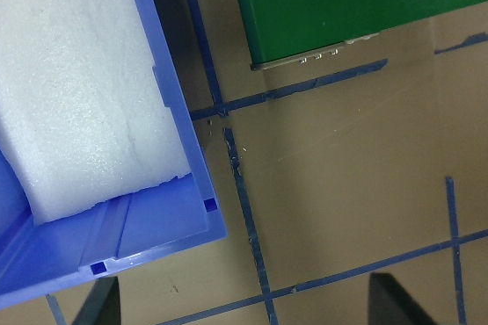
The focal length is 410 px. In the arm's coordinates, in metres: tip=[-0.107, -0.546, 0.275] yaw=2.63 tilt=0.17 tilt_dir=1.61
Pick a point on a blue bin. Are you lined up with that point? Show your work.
Blue bin: at (6, 260)
Spot straight below the gripper: (208, 169)
Error right in the picture ≈ -0.168 m
Error up in the picture ≈ -0.089 m
Picture right, in the arm's axes = (cos(yaw), sin(yaw)) = (cos(2.63), sin(2.63)) = (-0.872, 0.490)
Picture up, in the arm's axes = (-sin(yaw), cos(yaw)) = (-0.490, -0.872)
Move = error right × picture right + error up × picture up = -0.168 × (-0.872, 0.490) + (-0.089) × (-0.490, -0.872) = (0.190, -0.005) m
Target = tip + move = (-0.107, -0.546) + (0.190, -0.005) = (0.083, -0.551) m
Length of the move = √(0.190² + (-0.005)²) = 0.190 m
Lined up (within 0.02 m)? 0.190 ≥ 0.02, so no
